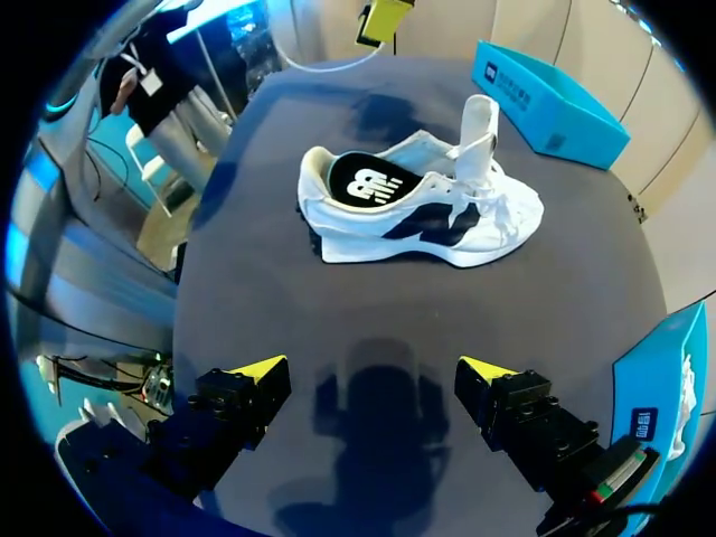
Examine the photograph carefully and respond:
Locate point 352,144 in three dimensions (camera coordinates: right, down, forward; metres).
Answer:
(-0.035, -0.217, 0.348)

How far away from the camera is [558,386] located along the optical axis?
0.659 ft

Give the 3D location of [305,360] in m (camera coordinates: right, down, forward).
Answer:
(-0.073, 0.091, 0.233)

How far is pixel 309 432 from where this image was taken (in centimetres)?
20.4

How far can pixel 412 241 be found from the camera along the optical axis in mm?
241

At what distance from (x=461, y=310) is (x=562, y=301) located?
0.154 m

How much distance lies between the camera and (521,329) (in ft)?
0.760

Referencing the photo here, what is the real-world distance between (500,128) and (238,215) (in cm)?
51.9

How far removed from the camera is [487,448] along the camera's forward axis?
7.32 inches

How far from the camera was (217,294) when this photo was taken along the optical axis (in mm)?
264

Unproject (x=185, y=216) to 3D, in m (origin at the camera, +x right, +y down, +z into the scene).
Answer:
(-1.431, -0.447, 1.323)

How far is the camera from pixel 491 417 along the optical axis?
0.068 metres

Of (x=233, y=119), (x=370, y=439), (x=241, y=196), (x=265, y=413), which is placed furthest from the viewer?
(x=233, y=119)

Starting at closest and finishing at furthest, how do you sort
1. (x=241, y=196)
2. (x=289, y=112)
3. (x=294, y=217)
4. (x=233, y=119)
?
(x=294, y=217)
(x=241, y=196)
(x=289, y=112)
(x=233, y=119)

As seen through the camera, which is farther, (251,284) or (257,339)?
(251,284)

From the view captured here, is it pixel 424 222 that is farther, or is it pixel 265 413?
pixel 424 222

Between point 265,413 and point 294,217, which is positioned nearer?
point 265,413

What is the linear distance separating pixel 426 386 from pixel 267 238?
0.264 m

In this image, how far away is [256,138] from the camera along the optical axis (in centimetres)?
38.3

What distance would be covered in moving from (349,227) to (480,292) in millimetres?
163

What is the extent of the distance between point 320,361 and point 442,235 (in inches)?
7.09

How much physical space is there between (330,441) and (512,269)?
11.48 inches

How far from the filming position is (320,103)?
0.415m
